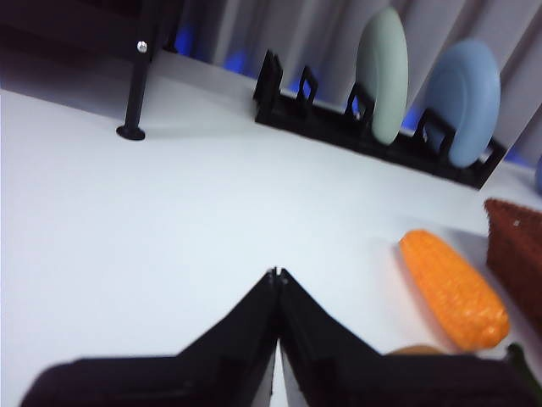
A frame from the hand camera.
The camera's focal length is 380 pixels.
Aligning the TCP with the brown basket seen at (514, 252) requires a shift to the right.
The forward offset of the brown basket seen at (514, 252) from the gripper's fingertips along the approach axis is 231 millimetres.
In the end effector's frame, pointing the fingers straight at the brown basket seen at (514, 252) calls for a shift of 237 millimetres to the right and 109 millimetres down.
